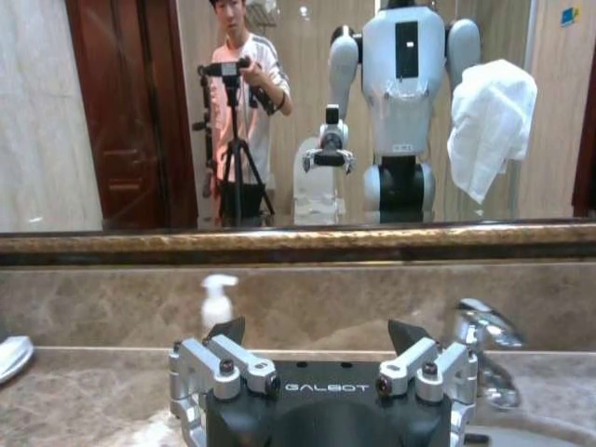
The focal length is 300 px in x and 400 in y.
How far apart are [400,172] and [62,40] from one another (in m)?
1.13

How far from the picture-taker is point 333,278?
21.31 inches

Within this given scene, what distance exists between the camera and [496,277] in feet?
1.71

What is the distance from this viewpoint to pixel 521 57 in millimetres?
1836

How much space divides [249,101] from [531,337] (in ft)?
4.25

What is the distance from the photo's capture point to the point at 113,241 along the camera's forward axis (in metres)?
0.55

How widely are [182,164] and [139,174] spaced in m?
0.24

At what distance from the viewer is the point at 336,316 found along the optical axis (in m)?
0.55

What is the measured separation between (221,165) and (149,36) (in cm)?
63.8

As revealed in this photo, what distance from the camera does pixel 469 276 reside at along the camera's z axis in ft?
1.73

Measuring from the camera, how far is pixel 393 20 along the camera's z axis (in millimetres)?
957

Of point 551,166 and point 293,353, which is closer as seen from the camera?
point 293,353

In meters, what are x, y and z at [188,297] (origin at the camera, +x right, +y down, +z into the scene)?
(-0.196, 0.090, 0.543)

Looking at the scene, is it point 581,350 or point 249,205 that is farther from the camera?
point 249,205

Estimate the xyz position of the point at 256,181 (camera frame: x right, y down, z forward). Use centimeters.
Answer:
(-20.7, -18.4, 150.6)

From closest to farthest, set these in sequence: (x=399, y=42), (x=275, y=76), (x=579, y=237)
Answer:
(x=579, y=237)
(x=399, y=42)
(x=275, y=76)

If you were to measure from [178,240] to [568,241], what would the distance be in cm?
66.7

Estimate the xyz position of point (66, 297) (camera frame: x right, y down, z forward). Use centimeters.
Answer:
(-43.0, 9.3, 56.2)

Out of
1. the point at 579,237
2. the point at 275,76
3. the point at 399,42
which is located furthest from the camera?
the point at 275,76

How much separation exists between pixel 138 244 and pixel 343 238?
14.52 inches

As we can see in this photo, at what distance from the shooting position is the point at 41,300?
56.6cm

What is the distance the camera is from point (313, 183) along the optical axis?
2091 mm
